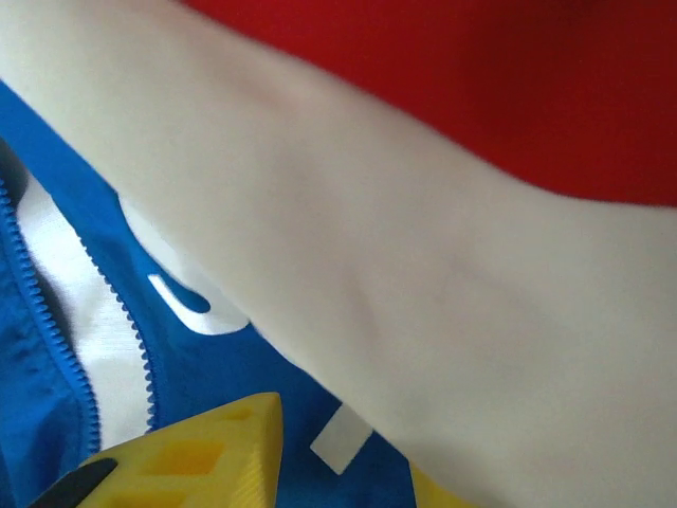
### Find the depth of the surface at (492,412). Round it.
8 centimetres.

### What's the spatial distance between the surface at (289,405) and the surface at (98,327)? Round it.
9 centimetres.

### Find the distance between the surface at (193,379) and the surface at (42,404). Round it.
9 centimetres.

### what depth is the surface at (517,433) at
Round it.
7 centimetres.

